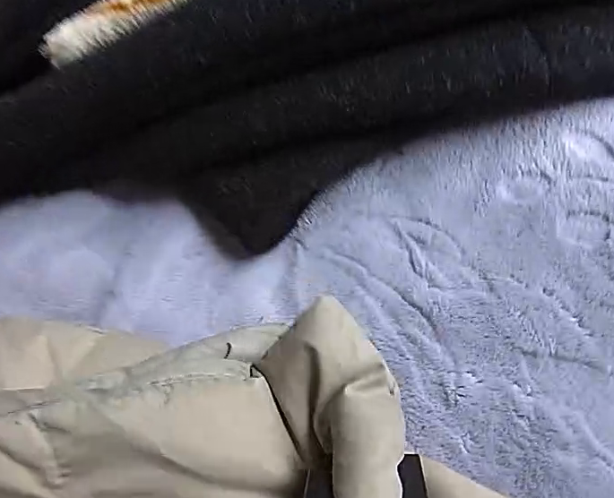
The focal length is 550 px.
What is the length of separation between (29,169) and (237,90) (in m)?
0.091

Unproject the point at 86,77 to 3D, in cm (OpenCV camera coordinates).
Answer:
(-7.7, -6.1, 17.4)

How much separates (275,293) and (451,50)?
9.2cm

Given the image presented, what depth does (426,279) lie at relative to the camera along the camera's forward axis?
5.88 inches

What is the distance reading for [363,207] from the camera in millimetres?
167

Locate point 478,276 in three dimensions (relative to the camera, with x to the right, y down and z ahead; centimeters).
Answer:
(4.6, 0.7, 14.3)

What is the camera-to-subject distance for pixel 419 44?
15.9cm

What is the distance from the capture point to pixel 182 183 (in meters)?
0.190

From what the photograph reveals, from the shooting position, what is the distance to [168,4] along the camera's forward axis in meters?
0.168

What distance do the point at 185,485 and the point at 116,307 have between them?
7.5 cm

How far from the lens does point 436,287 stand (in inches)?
5.77

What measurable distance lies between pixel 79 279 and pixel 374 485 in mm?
137

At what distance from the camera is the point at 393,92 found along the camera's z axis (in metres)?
0.162

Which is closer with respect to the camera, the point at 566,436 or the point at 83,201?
the point at 566,436

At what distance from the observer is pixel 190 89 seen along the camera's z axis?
0.566 ft

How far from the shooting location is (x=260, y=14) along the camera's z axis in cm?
15.8

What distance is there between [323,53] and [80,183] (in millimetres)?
106

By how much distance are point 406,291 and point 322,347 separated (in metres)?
0.040

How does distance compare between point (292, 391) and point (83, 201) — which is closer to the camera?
point (292, 391)

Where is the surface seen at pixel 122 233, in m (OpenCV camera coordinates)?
(-0.066, -0.007, 0.191)

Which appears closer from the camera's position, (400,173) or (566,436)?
(566,436)
